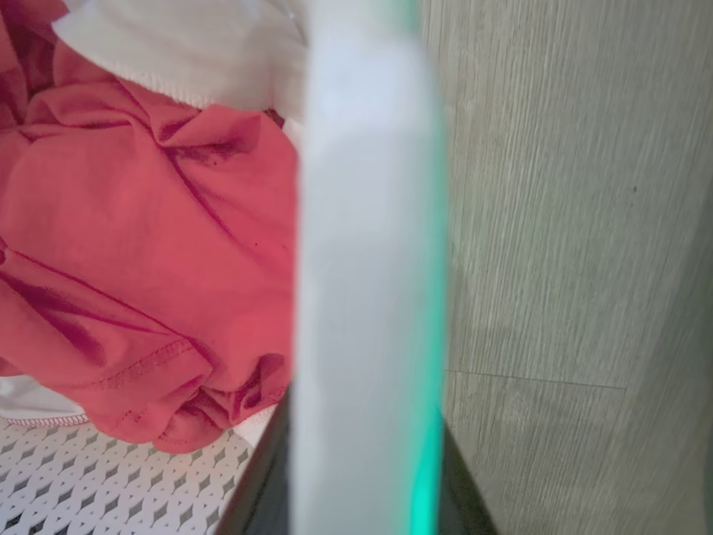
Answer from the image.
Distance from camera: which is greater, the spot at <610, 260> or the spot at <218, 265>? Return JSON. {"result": "spot at <610, 260>"}
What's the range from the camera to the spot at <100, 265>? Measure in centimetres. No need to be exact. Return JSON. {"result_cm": 15}
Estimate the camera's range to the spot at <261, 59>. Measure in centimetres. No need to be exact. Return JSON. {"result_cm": 14}
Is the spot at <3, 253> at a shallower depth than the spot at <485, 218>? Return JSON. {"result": true}
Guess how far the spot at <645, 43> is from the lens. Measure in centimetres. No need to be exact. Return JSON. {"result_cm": 16}
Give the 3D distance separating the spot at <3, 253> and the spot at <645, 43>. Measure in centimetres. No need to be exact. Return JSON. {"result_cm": 30}
